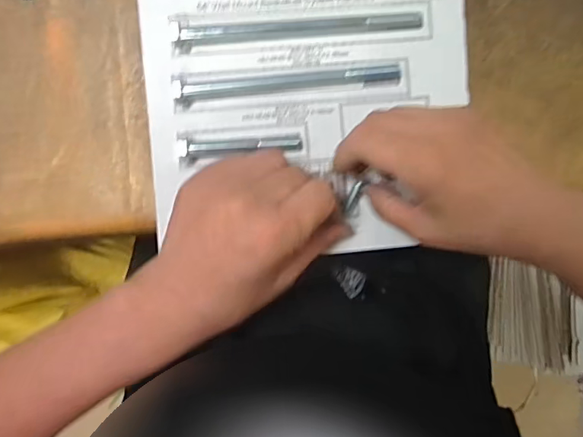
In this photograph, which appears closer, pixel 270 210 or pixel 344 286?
pixel 270 210

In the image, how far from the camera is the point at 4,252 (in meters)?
0.788

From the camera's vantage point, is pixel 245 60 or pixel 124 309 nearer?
pixel 124 309

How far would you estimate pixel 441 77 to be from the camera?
1.031 feet

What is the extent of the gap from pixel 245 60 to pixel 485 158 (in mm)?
174

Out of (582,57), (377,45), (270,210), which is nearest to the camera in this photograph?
(270,210)

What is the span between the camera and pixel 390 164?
0.243 m

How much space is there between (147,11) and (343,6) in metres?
0.134

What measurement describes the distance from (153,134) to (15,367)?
0.156 m

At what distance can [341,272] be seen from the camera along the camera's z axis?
40.4 centimetres

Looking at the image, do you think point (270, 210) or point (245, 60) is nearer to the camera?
point (270, 210)

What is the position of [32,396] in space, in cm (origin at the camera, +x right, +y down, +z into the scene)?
(-13.3, 9.2, 25.4)

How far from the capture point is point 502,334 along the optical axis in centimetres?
108.0

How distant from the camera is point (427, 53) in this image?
0.313 m

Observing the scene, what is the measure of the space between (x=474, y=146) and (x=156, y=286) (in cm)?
19.0

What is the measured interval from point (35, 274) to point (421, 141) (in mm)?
812

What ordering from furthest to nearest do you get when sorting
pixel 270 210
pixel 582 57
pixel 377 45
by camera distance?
pixel 582 57 > pixel 377 45 > pixel 270 210

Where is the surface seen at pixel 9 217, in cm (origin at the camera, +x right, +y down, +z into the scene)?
(-20.0, -0.2, 34.4)

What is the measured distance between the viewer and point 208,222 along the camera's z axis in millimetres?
246

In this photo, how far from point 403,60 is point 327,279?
19.6 cm

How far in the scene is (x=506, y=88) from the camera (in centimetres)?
34.4

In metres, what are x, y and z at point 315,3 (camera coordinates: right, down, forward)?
(0.018, -0.151, 0.310)

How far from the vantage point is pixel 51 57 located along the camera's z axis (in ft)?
1.111
